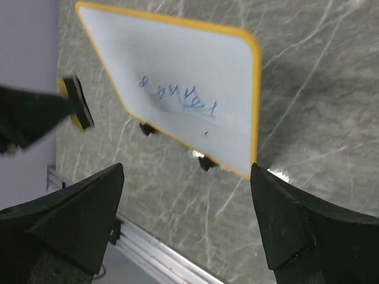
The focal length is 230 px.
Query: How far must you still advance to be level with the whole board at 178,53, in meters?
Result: 0.151 m
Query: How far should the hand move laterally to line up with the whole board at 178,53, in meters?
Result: left: 0.014 m
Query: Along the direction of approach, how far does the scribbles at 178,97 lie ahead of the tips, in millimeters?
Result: 162 mm
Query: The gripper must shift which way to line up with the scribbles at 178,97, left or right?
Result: left
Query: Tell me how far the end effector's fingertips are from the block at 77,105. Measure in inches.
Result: 8.5 in
